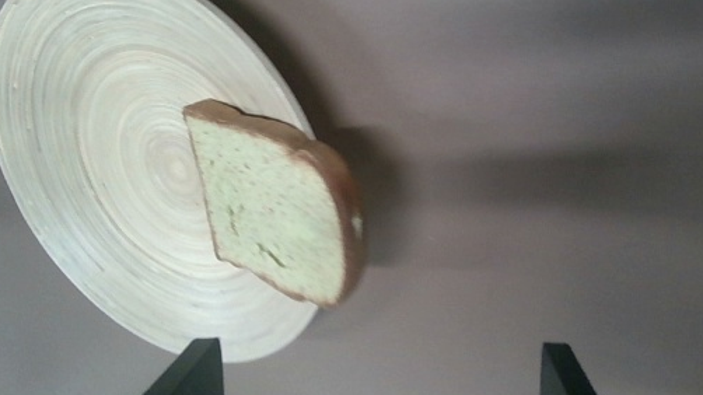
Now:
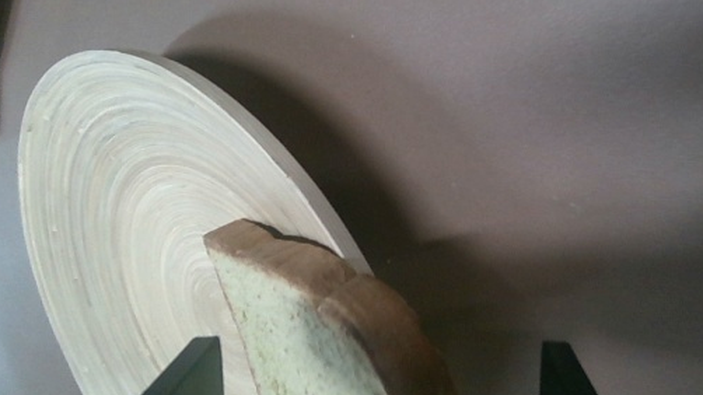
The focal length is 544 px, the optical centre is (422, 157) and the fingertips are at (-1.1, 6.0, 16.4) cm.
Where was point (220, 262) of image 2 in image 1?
[198, 126]
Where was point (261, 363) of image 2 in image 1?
[219, 195]
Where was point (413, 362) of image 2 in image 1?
[344, 185]
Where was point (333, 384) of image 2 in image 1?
[291, 198]
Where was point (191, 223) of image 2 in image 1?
[158, 96]
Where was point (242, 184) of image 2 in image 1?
[219, 75]
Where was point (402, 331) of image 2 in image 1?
[340, 170]
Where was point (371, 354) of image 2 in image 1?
[325, 179]
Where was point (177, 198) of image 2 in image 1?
[149, 76]
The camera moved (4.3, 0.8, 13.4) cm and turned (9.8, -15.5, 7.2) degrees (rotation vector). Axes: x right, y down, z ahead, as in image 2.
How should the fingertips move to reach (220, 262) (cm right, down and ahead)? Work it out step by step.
In image 1: (198, 126)
Lens distortion: small
Corrected for the turn = (198, 126) rotated by (-9.8, 15.5, -7.2) degrees = (359, 236)
Parallax in x = 359 − 220 = 139 px
Pixels from centre = 359 − 422 = -63 px
Depth = (focal length × move right − pixels from centre × move ahead) / parallax = (544 × 4.3 − (-63) × 13.4) / 139 = (2339.2 − (-844.2)) / 139 = 3183.4 / 139 = 22.9 cm
Right of the camera = (x − centre x) × depth / focal length = (220 − 422) × 22.9 / 544 = -8.5 cm
Down from the camera = (y − centre y) × depth / focal length = (262 − 157) × 22.9 / 544 = 4.4 cm
From the fingertips = (right, down, depth) − fingertips = (-8.5, 4.4, 22.9) − (-1.1, 6.0, 16.4) = (-7.4, -1.6, 6.5) cm
Would the fingertips close on that exact spot? no
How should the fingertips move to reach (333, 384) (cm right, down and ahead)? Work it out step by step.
In image 1: (291, 198)
Lens distortion: small
Corrected for the turn = (291, 198) rotated by (-9.8, 15.5, -7.2) degrees = (451, 299)
Parallax in x = 451 − 333 = 118 px
Pixels from centre = 451 − 422 = 29 px
Depth = (focal length × move right − pixels from centre × move ahead) / parallax = (544 × 4.3 − 29 × 13.4) / 118 = (2339.2 − 388.6) / 118 = 1950.6 / 118 = 16.5 cm
Right of the camera = (x − centre x) × depth / focal length = (333 − 422) × 16.5 / 544 = -2.7 cm
Down from the camera = (y − centre y) × depth / focal length = (384 − 157) × 16.5 / 544 = 6.9 cm
From the fingertips = (right, down, depth) − fingertips = (-2.7, 6.9, 16.5) − (-1.1, 6.0, 16.4) = (-1.6, 0.9, 0.1) cm
Would the fingertips close on that exact spot? yes
